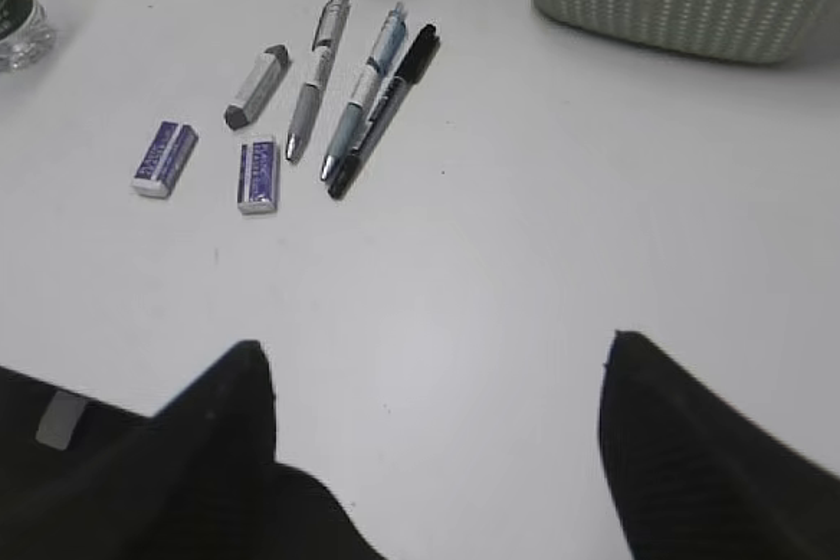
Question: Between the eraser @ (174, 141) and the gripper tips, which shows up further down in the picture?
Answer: the gripper tips

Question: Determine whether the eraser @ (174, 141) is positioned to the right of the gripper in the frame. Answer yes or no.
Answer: no

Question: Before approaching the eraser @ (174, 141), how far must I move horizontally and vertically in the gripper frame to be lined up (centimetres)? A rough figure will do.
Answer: left 16 centimetres and down 5 centimetres

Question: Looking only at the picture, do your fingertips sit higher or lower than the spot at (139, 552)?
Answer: higher

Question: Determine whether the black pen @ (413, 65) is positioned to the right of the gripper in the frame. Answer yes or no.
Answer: no

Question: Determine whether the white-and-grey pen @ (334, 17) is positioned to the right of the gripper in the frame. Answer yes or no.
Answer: no

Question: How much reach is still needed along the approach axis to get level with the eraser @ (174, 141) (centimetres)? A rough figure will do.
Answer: 33 centimetres

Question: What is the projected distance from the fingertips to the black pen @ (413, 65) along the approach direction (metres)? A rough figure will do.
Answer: 0.36 metres

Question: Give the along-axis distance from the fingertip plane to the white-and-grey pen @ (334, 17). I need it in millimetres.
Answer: 399 millimetres

